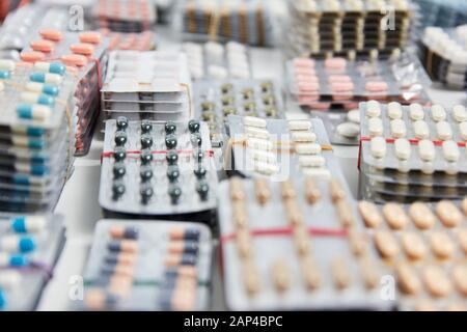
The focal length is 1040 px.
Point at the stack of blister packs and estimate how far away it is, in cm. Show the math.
Location: (79, 65)
Edge pixels: (58, 30), (88, 148)
Span in pixels = sqrt((88 - 58)**2 + (148 - 30)**2) = 122 px
Actual span ~ 7.1 cm
Distance from the camera = focal length * actual span / span in pixels = 1040 * 7.1 / 122 = 60.5 cm
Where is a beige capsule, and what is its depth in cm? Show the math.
Location: (408, 279)
Edge pixels: (400, 265), (415, 294)
Span in pixels = sqrt((415 - 400)**2 + (294 - 265)**2) = 33 px
Actual span ~ 1.5 cm
Distance from the camera = focal length * actual span / span in pixels = 1040 * 1.5 / 33 = 47.3 cm
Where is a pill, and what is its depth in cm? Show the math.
Location: (28, 224)
Edge pixels: (9, 225), (46, 222)
Span in pixels = sqrt((46 - 9)**2 + (225 - 222)**2) = 37 px
Actual span ~ 1.7 cm
Distance from the camera = focal length * actual span / span in pixels = 1040 * 1.7 / 37 = 47.8 cm
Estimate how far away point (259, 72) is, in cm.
72.2
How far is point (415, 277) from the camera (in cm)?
47.3
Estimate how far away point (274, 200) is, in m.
0.496
